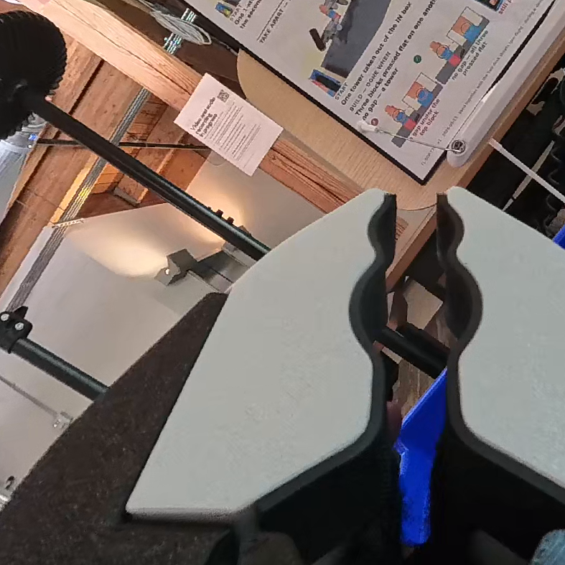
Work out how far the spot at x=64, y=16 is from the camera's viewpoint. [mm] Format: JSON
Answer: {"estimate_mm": 2873}
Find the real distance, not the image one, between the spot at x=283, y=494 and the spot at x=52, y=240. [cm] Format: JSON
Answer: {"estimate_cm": 540.6}
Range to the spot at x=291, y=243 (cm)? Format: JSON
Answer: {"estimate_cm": 10.9}
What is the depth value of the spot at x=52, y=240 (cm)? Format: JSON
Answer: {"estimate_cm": 518.0}
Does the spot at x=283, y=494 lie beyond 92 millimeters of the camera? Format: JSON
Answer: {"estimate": false}
